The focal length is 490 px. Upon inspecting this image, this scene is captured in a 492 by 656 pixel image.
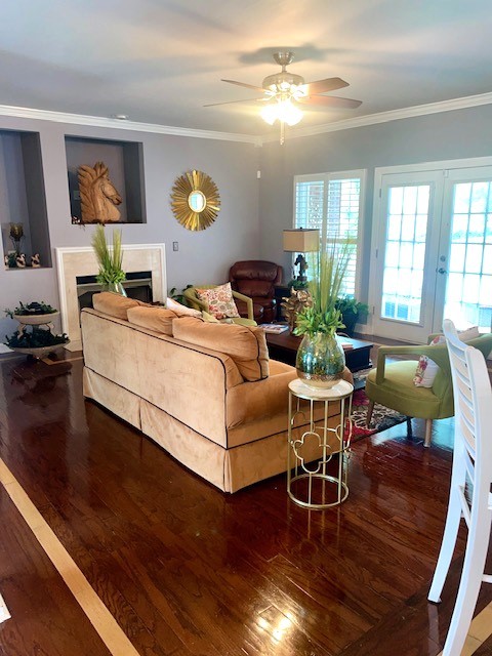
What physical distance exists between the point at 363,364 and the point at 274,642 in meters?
2.94

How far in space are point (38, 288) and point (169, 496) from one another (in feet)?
12.8

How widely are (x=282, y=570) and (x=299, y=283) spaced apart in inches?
147

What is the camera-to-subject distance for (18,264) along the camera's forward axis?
575 centimetres

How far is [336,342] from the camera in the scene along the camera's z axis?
8.38ft

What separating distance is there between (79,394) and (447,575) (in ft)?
10.8

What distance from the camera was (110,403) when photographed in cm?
385

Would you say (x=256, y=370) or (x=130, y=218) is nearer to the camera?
(x=256, y=370)

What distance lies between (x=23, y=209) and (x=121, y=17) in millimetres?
3676

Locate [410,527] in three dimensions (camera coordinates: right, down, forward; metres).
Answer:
(0.82, 1.00, 2.45)

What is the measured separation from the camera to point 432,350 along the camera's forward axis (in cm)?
308

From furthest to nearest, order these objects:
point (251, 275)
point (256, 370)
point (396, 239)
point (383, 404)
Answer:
point (251, 275) → point (396, 239) → point (383, 404) → point (256, 370)

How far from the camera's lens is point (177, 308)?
12.8 ft

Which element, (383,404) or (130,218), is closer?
(383,404)

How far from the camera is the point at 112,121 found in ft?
19.6

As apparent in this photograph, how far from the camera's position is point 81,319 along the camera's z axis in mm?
4117

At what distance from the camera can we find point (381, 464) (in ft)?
10.1

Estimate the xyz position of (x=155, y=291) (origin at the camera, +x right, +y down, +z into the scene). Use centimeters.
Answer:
(-124, -50, 671)

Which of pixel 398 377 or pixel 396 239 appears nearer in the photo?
pixel 398 377

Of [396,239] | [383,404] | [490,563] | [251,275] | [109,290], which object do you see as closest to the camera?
[490,563]

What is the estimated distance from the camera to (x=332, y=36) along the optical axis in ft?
10.9

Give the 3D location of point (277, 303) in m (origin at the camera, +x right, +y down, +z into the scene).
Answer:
(0.43, -0.33, 6.73)

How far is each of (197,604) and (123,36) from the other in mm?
3377
